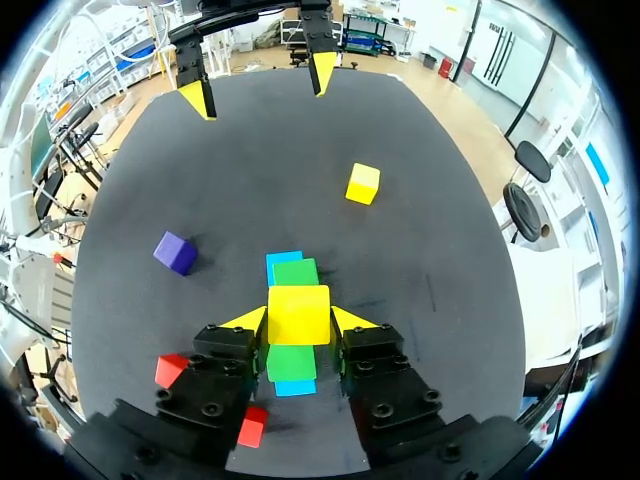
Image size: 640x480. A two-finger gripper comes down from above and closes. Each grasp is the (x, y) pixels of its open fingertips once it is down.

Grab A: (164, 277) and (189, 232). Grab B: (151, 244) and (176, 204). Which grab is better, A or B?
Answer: A

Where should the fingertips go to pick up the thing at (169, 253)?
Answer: [[162, 278], [194, 232]]

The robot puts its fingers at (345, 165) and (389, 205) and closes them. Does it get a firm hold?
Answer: Yes

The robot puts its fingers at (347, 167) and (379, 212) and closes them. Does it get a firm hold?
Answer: Yes

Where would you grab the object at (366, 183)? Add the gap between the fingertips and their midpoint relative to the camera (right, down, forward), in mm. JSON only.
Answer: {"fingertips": [[339, 182], [381, 195]], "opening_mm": 51, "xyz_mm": [62, -51, 233]}

